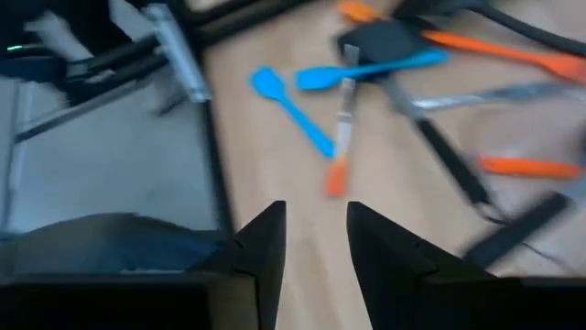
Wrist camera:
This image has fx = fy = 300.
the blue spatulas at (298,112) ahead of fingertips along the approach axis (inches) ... 13.1
